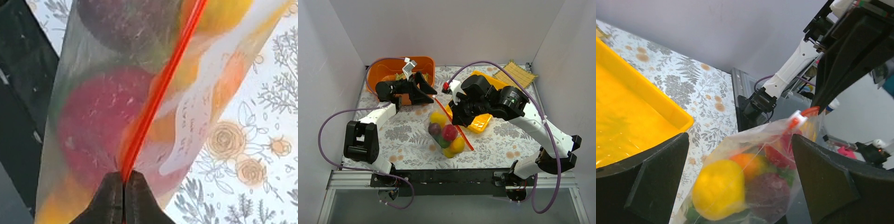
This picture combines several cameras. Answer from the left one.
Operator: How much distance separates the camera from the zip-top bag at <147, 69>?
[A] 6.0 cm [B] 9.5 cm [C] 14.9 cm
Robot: [C]
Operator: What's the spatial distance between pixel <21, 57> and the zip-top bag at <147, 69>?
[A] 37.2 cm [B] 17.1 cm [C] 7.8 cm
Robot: [A]
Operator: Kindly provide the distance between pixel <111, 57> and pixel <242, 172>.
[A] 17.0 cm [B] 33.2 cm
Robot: [B]
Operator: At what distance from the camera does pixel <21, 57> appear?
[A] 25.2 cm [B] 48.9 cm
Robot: [B]
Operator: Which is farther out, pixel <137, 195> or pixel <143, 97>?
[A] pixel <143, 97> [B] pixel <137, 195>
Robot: [A]
